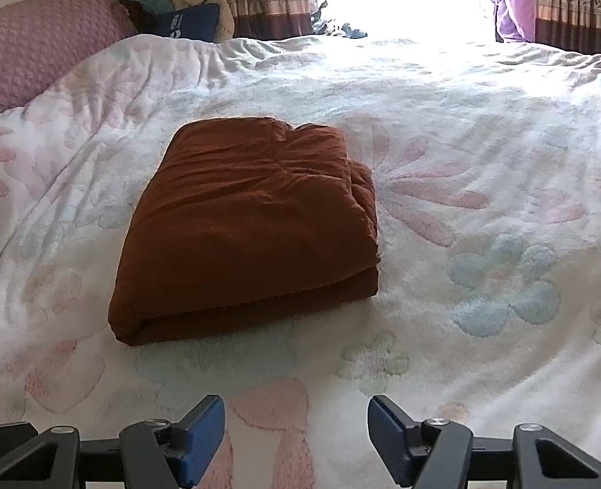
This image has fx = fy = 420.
Operator: Which one is farther, camera-wise: the bed at (493,240) or the spot at (210,55)?
Robot: spot at (210,55)
Operator: Which one is farther, camera-wise: the spot at (256,6) or the spot at (568,115)?
Robot: spot at (256,6)
Operator: Which one is farther, camera-wise: the spot at (258,275) or the spot at (190,192)?
Robot: spot at (190,192)
Operator: How distant is the spot at (0,389) from the bed at (493,240)? Report lengths in centimeters.
Robot: 59.1
Operator: how far away is the spot at (0,389) from the camera in this shot
Report lengths in centimeters.
Robot: 37.0
